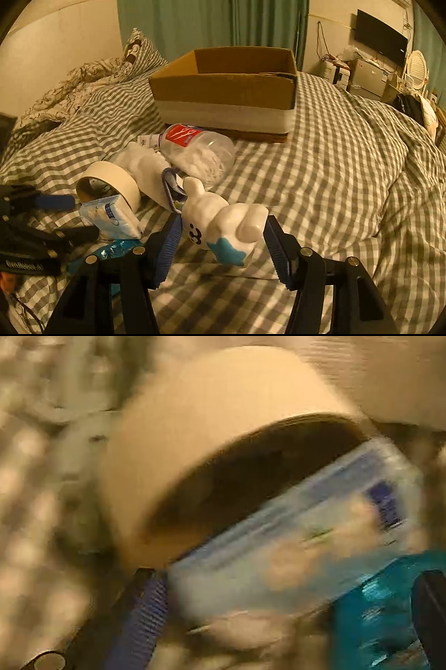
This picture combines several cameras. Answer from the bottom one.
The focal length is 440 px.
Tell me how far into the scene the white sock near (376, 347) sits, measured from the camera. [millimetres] That's 142 millimetres.
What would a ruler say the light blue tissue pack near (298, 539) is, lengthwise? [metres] That's around 0.07 metres.
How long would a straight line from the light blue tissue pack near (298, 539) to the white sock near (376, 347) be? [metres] Just about 0.07 metres.
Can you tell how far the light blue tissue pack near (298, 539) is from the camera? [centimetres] The depth is 12 centimetres.
